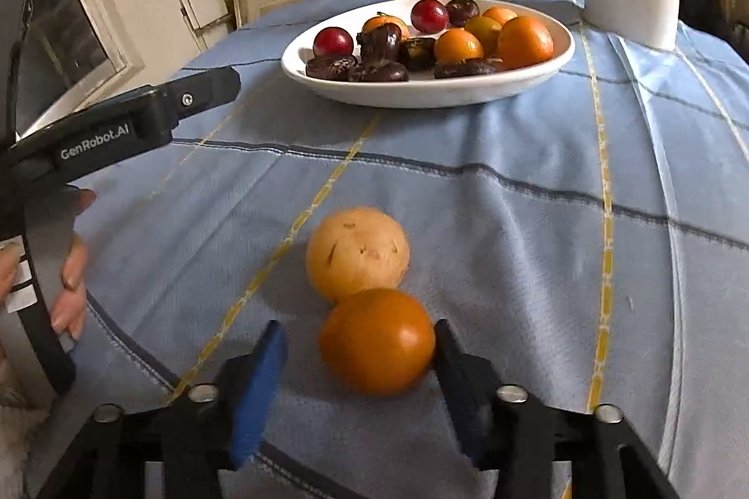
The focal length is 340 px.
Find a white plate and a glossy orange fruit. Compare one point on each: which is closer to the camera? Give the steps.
White plate: at (420, 92), depth ≈ 18.4 cm
Glossy orange fruit: at (377, 338), depth ≈ 10.1 cm
Compare the depths: 10.1 < 18.4
Closer to the camera: glossy orange fruit
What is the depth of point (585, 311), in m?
0.116
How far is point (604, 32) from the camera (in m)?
0.278
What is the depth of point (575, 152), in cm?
17.2
